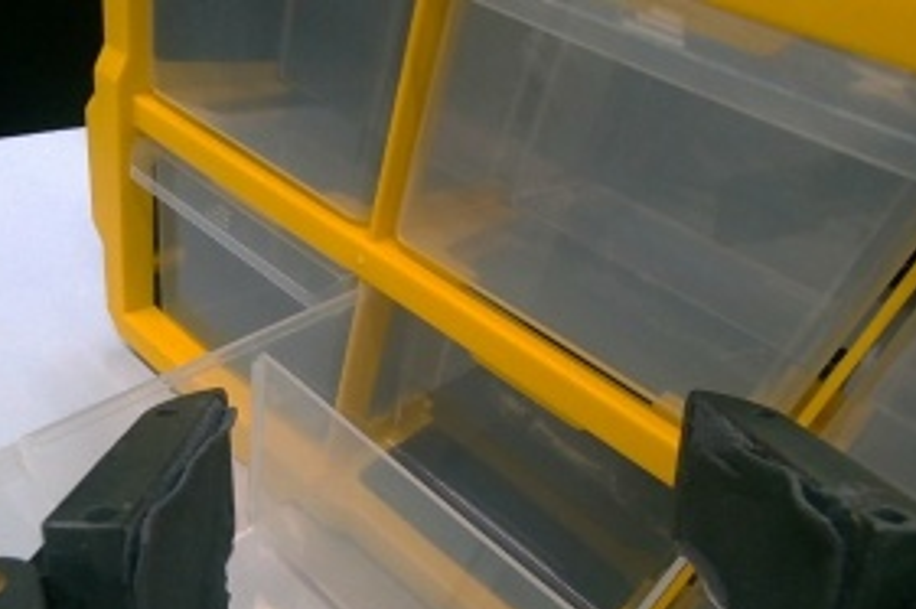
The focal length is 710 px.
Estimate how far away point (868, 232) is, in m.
0.129
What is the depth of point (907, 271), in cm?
12.7
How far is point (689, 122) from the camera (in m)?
0.142
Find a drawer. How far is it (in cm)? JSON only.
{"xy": [689, 177], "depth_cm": 14.6}
